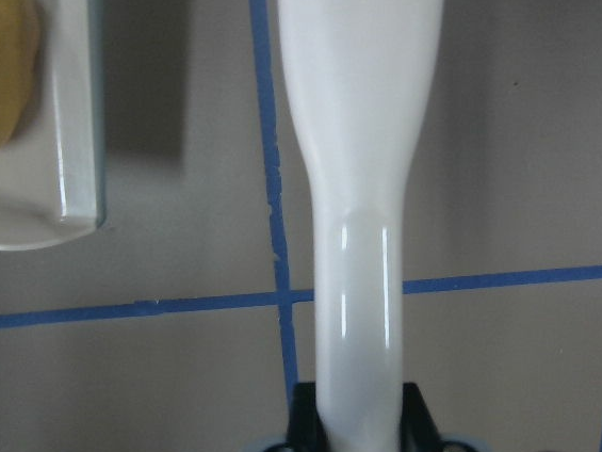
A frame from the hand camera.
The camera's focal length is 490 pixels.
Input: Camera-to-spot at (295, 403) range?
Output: It's about 143 mm away.
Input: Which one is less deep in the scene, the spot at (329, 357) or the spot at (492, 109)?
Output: the spot at (329, 357)
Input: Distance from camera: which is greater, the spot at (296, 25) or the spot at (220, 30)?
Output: The spot at (220, 30), I'd say.
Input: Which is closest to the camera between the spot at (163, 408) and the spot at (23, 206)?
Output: I'd say the spot at (23, 206).
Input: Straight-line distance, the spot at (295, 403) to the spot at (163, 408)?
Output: Looks like 264 mm.
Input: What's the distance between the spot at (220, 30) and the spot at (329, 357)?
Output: Roughly 227 mm.
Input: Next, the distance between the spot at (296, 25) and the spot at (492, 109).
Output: They're about 223 mm apart.
